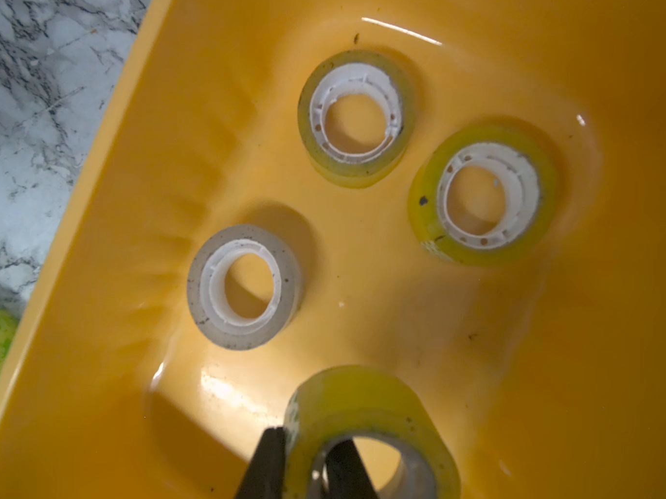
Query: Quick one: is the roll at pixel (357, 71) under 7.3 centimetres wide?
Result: yes
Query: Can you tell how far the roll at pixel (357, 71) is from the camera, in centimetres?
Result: The roll at pixel (357, 71) sits about 12.6 centimetres away.
